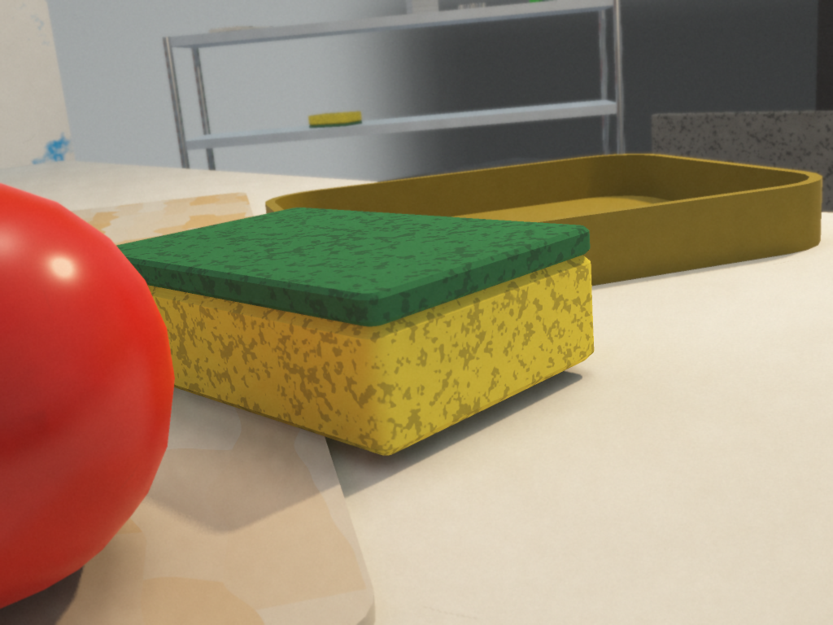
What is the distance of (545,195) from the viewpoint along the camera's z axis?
1.435ft

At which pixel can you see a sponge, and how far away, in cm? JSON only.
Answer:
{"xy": [369, 316], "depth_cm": 16.0}

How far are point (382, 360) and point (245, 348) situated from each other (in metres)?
0.039

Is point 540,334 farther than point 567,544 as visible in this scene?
Yes

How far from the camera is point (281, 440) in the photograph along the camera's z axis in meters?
0.180

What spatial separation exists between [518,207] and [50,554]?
34.3 centimetres

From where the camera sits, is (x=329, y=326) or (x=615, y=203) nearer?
(x=329, y=326)

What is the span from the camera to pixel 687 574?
0.127 m

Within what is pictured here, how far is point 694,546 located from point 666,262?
0.566 ft

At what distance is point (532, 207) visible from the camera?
1.420 feet

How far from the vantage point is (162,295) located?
8.19 inches

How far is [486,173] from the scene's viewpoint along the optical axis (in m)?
0.426

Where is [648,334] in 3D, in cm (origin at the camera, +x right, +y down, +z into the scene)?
(5.9, 0.6, 23.5)

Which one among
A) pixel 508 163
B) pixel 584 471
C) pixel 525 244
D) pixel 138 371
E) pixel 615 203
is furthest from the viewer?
pixel 508 163

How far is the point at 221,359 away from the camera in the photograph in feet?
0.643

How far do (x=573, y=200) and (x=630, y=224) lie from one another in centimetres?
15.5

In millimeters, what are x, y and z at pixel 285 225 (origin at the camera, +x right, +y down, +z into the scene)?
(-35, -23, 243)

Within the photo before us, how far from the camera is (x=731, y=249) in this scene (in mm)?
301
